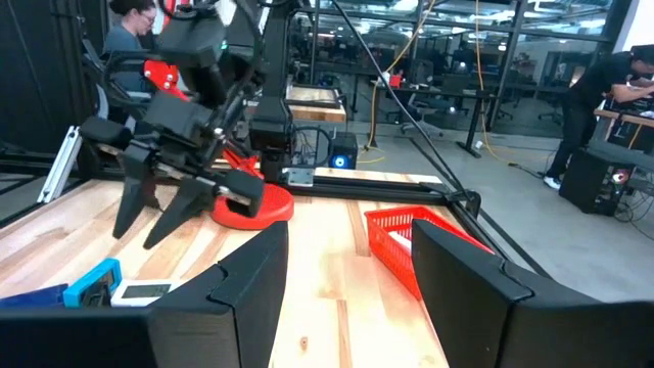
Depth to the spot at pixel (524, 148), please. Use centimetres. 460 cm
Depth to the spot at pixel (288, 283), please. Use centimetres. 42 cm
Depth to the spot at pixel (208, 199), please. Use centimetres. 34 cm
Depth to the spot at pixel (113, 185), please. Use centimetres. 65 cm
